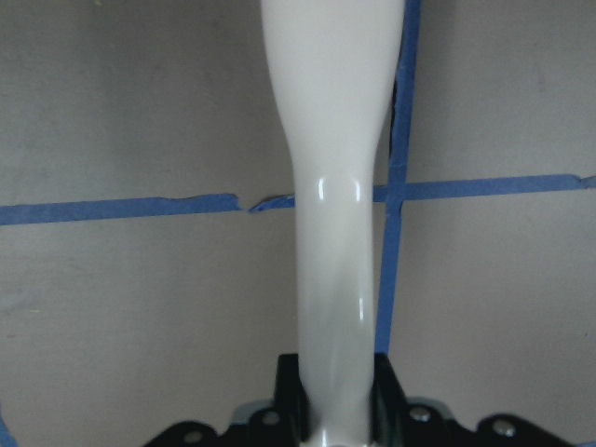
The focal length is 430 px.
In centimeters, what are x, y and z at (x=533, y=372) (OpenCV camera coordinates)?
(16.7, 10.5, 30.7)

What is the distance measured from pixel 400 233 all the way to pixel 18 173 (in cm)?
19.4

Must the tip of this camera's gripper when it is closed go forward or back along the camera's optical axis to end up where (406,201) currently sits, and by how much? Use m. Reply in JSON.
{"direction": "forward", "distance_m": 0.073}

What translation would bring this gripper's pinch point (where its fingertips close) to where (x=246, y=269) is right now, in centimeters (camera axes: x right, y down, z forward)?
(-4.1, -3.3, 7.9)

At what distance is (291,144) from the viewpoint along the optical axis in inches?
5.13

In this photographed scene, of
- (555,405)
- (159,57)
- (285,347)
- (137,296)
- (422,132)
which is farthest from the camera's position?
(555,405)

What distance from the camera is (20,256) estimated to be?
0.715 feet

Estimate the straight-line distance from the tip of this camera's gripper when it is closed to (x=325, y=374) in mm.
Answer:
32

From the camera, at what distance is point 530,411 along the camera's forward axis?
0.324m

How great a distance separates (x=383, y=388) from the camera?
0.432ft

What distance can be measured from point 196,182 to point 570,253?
22.7cm

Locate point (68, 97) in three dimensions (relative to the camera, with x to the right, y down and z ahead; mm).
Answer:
(-102, -56, 190)

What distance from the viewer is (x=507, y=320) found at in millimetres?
282

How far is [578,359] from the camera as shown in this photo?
0.308 metres

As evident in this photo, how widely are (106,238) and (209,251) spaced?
0.052 metres

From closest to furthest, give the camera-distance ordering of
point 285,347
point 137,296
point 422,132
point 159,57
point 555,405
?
point 159,57
point 422,132
point 137,296
point 285,347
point 555,405

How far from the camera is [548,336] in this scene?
0.963 feet

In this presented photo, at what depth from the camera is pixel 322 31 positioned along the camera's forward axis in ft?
0.381

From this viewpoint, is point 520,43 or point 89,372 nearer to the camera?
point 520,43

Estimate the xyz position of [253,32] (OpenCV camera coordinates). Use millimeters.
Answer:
(-20, -85, 189)

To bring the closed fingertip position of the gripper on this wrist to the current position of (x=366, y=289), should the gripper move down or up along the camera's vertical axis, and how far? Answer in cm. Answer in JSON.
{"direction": "up", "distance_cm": 3.8}

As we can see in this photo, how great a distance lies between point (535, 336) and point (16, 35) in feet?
1.106

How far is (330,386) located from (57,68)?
17.1cm

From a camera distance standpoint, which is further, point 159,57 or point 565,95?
point 565,95

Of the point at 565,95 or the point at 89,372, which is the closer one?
the point at 565,95

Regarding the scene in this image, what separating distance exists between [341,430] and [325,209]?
6.8cm

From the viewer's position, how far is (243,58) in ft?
0.634
